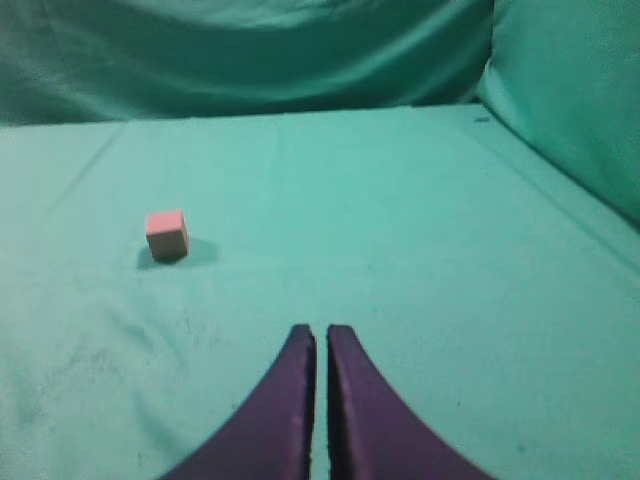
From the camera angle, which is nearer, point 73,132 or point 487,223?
point 487,223

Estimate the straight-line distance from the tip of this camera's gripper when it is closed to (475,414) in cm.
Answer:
18.5

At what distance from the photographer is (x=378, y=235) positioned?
1.332 ft

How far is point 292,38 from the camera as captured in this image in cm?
66.8

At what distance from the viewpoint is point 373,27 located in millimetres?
672

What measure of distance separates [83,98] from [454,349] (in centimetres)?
61.8

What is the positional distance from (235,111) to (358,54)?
0.639 ft

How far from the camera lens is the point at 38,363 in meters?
0.31

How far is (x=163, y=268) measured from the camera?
38.7 centimetres

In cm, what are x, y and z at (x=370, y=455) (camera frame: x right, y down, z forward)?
(0.6, 3.1, 6.6)

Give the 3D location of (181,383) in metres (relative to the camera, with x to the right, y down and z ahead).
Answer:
(-0.084, 0.096, 0.293)

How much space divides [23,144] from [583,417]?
658 millimetres

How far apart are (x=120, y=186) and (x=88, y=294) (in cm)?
17.0

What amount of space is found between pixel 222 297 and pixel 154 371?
71 mm

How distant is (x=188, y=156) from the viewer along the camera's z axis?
561 millimetres

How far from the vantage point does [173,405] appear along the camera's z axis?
0.921ft

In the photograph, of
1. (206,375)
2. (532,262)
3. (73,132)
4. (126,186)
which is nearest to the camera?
(206,375)

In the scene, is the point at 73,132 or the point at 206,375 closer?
the point at 206,375

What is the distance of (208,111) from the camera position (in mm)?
716

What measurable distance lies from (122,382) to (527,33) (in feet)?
1.88

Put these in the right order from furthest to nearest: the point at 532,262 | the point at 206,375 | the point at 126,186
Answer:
the point at 126,186 → the point at 532,262 → the point at 206,375

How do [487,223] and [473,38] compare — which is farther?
[473,38]

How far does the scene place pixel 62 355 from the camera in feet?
1.04

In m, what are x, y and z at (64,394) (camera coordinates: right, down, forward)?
(-0.152, 0.102, 0.292)

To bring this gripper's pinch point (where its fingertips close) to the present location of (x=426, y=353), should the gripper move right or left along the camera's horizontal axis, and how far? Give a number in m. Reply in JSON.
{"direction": "right", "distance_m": 0.065}

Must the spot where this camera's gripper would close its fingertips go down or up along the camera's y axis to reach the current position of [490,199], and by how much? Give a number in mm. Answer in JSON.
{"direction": "up", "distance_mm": 45}

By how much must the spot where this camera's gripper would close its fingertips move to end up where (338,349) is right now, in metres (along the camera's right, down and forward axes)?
(0.004, 0.001, -0.021)
